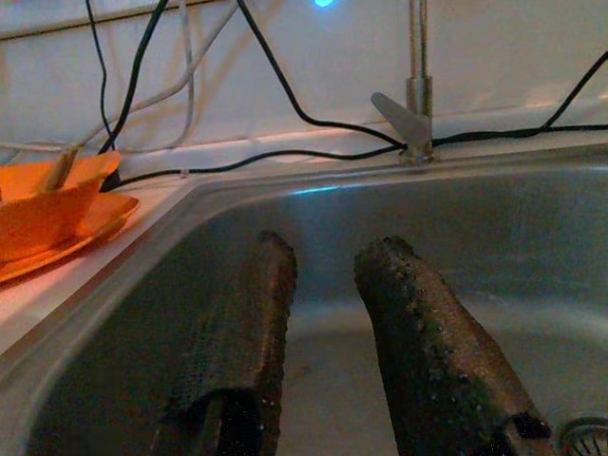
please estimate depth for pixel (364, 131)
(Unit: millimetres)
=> 437 millimetres
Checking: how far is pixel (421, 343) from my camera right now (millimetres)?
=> 65 millimetres
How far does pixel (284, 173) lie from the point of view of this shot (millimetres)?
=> 452 millimetres
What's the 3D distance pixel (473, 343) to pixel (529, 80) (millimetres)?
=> 467 millimetres
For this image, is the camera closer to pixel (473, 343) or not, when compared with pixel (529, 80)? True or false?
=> true
